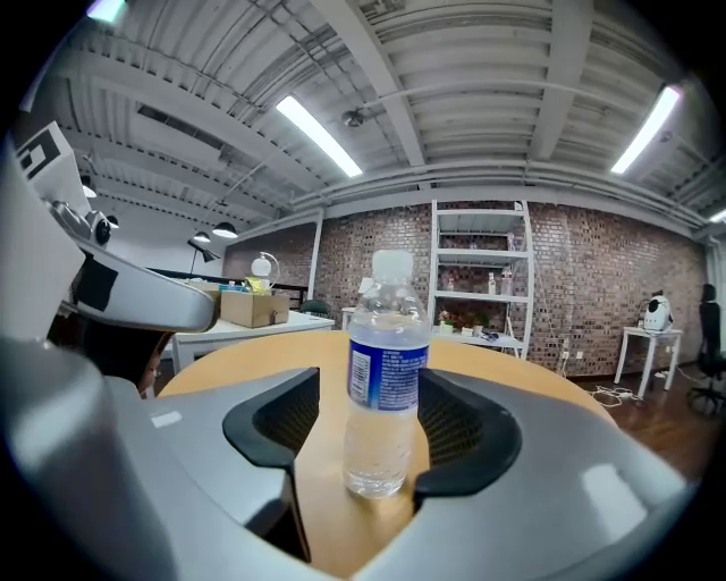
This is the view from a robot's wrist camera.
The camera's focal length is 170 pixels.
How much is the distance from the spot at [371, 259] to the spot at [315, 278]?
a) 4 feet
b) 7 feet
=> a
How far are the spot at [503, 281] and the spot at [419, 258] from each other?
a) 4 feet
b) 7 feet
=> a
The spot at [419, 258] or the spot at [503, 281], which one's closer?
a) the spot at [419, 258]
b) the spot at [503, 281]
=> b
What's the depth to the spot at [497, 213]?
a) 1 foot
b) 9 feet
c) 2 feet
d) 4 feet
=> d
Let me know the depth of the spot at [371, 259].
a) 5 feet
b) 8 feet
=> b
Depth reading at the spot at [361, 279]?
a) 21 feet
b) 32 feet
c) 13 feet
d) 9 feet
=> d
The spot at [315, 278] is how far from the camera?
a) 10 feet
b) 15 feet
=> a
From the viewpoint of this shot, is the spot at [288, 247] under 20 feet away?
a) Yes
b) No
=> a
